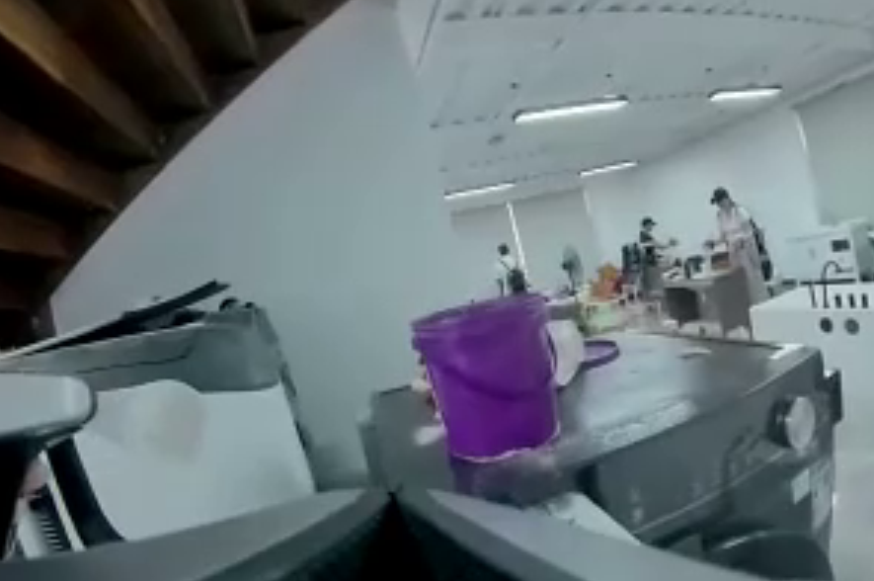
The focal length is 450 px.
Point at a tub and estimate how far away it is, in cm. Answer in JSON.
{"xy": [493, 374], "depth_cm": 46.6}
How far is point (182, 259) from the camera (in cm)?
167.5
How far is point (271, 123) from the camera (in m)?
1.763
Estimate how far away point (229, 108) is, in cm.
172.6
